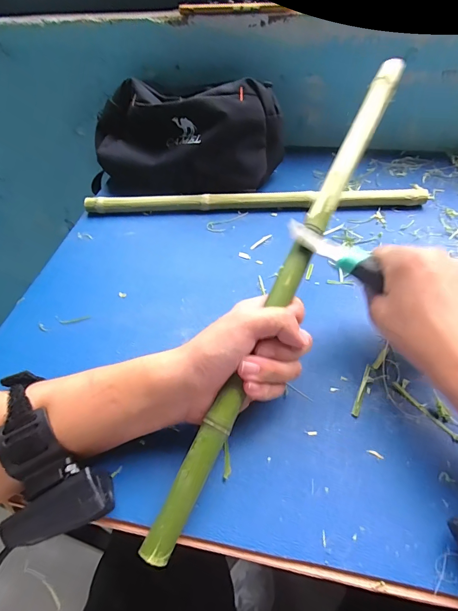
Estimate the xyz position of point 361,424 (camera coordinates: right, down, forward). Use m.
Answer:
(0.111, 0.100, 0.306)

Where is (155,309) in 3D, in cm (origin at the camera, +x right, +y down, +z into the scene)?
(-8.2, 0.5, 40.3)

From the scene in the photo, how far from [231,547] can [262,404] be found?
0.355 feet

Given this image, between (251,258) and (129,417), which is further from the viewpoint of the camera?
(251,258)

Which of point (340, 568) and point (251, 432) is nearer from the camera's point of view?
point (340, 568)

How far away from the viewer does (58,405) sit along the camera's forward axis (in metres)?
0.258

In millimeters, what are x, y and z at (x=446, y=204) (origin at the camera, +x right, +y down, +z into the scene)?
(297, -138, 498)

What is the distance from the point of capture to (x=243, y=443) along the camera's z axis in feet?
0.979

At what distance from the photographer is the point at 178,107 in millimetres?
494

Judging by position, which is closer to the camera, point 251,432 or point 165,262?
point 251,432

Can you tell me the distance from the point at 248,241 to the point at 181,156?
0.154 meters

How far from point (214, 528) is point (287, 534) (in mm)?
52

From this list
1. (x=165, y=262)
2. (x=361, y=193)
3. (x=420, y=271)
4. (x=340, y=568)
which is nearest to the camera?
(x=340, y=568)

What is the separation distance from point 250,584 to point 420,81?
1.043m

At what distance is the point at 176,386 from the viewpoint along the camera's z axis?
26.7 centimetres

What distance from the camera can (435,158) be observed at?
57.1 cm

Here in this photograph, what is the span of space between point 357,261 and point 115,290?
0.873ft

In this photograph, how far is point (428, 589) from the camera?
0.231 m

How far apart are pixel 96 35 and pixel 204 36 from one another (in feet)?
0.607

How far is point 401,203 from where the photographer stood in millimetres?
492

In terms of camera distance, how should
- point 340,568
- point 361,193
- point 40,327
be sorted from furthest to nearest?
point 361,193 → point 40,327 → point 340,568

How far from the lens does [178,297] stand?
0.412m

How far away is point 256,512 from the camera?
26.8 cm
